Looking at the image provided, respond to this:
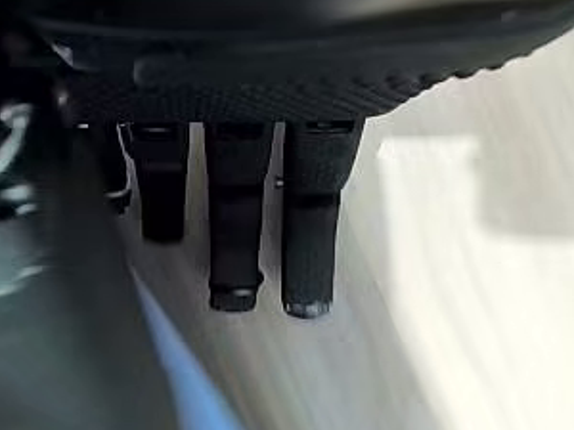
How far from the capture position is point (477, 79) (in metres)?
0.132

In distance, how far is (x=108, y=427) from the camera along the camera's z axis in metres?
0.057

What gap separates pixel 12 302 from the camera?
48mm

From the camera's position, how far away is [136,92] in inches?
2.54

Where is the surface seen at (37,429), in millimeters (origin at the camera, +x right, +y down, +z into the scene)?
(-24, 21, 52)

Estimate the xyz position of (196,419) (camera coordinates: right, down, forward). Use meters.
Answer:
(-0.017, 0.038, 0.102)

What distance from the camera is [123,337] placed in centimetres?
5.8

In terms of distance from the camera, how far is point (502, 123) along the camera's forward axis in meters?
0.131

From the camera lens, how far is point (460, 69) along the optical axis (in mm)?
73

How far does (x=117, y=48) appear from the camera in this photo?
0.176 ft

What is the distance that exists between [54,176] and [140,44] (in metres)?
0.015

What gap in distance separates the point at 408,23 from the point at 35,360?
4.6 centimetres

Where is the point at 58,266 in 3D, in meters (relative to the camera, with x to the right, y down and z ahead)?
(-0.021, 0.005, 0.051)

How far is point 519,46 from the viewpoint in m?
0.068

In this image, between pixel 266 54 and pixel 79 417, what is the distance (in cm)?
4.0
